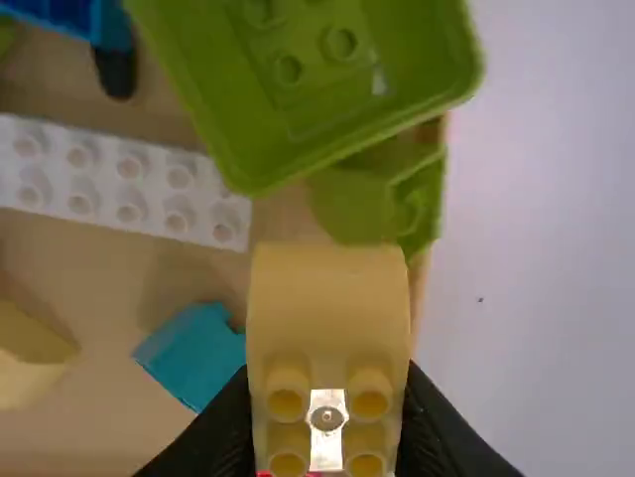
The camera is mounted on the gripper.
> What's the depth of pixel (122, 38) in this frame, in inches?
Around 4.6 in
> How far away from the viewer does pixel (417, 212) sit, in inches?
Around 5.1 in
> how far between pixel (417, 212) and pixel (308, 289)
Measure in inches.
Around 2.7 in
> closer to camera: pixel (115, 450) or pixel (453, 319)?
Pixel (453, 319)
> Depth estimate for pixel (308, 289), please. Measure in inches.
Around 3.0 in
